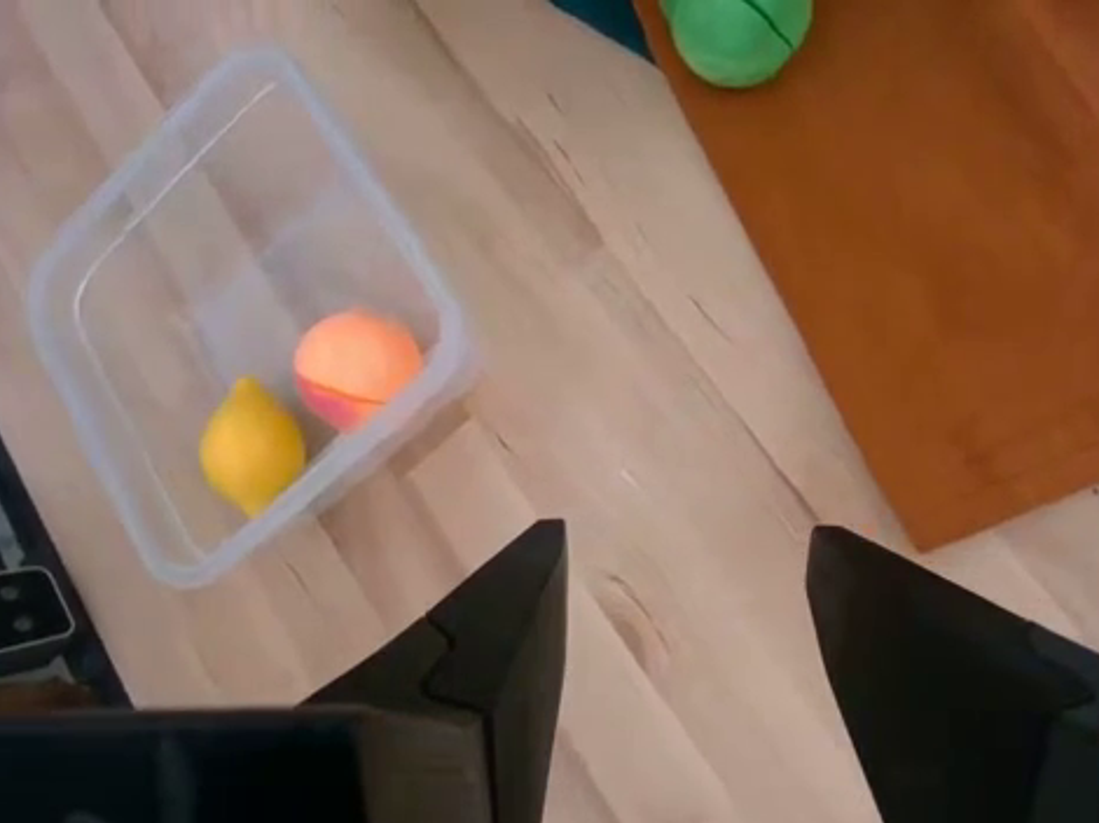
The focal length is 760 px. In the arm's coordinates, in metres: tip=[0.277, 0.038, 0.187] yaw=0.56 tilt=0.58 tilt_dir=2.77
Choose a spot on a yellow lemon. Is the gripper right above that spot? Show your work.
Yellow lemon: pixel (253, 440)
Where the gripper would land: (813, 522)
Offset right in the picture ≈ -0.228 m
Offset up in the picture ≈ 0.033 m
Picture right, in the arm's axes = (cos(yaw), sin(yaw)) = (cos(0.56), sin(0.56)) = (0.847, 0.531)
Picture up, in the arm's axes = (-sin(yaw), cos(yaw)) = (-0.531, 0.847)
Move = offset right × picture right + offset up × picture up = -0.228 × (0.847, 0.531) + 0.033 × (-0.531, 0.847) = (-0.211, -0.093) m
Goal = tip + move = (0.277, 0.038) + (-0.211, -0.093) = (0.066, -0.055) m
Length of the move = √((-0.211)² + (-0.093)²) = 0.231 m
Lined up (within 0.02 m)? 0.231 ≥ 0.02, so no
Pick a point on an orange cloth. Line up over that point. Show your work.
Orange cloth: pixel (1039, 178)
Where the gripper would land: (813, 522)
Offset right in the picture ≈ 0.080 m
Offset up in the picture ≈ 0.121 m
Picture right, in the arm's axes = (cos(yaw), sin(yaw)) = (cos(0.56), sin(0.56)) = (0.847, 0.531)
Picture up, in the arm's axes = (-sin(yaw), cos(yaw)) = (-0.531, 0.847)
Move = offset right × picture right + offset up × picture up = 0.080 × (0.847, 0.531) + 0.121 × (-0.531, 0.847) = (0.004, 0.145) m
Goal = tip + move = (0.277, 0.038) + (0.004, 0.145) = (0.281, 0.183) m
Length of the move = √(0.004² + 0.145²) = 0.145 m
Lined up before the move (within 0.02 m)? 0.145 ≥ 0.02, so no
